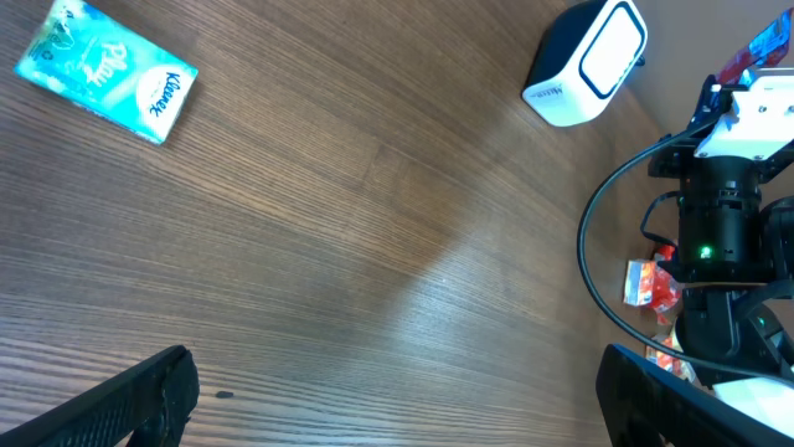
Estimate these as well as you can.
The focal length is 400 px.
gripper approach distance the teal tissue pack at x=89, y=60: 16.6 cm
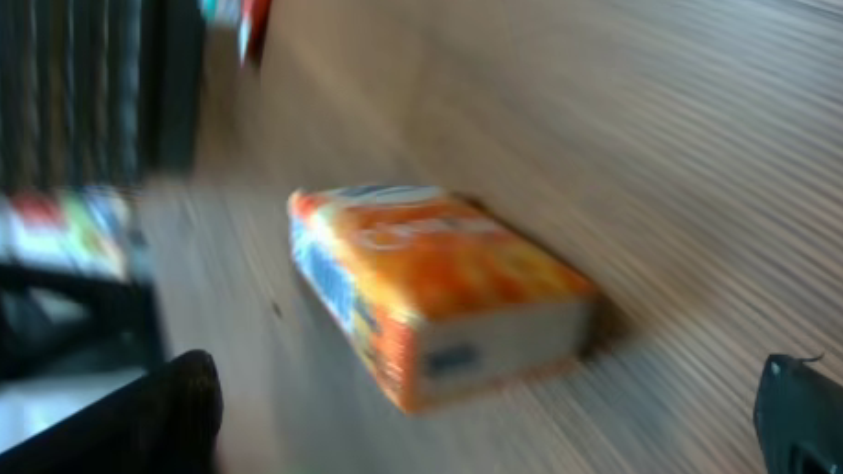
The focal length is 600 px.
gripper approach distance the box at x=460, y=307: 2.6 cm
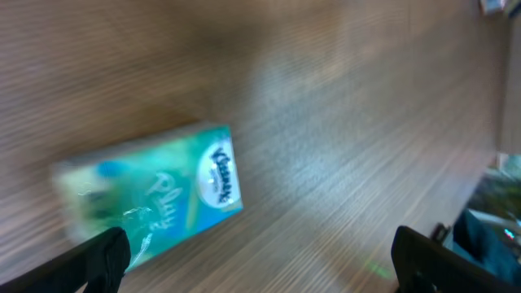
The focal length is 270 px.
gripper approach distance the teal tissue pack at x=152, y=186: 2.4 cm
